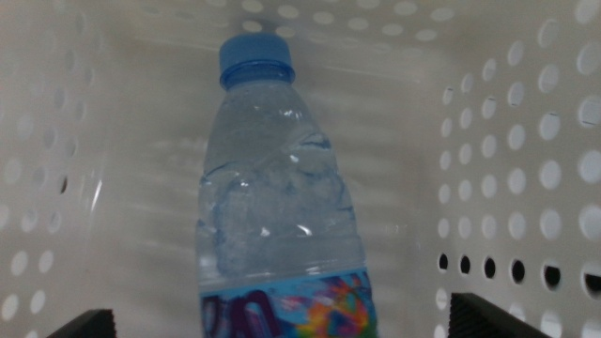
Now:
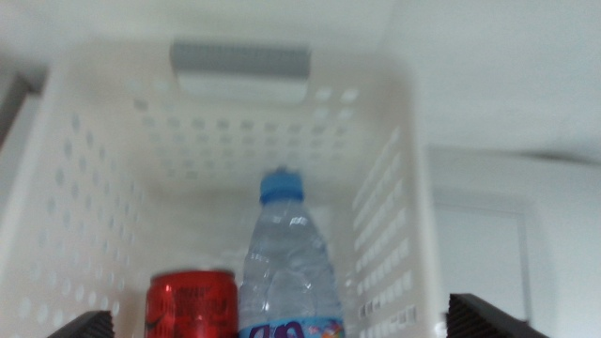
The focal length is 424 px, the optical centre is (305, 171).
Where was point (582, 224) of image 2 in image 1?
out of view
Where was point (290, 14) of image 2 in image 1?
out of view
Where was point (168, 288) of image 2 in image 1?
moved
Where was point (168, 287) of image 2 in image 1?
moved
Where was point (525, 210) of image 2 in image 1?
out of view
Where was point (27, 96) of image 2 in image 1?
out of view
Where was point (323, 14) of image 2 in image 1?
out of view
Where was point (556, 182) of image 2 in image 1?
out of view
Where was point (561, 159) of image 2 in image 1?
out of view
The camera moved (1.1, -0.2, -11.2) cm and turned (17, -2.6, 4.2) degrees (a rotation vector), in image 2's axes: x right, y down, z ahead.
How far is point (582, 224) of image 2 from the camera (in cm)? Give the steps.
Same point in image 1: out of view, so can't triangulate
Depth ≈ 33.5 cm
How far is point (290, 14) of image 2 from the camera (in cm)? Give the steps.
Same point in image 1: out of view, so can't triangulate
Depth ≈ 22.6 cm
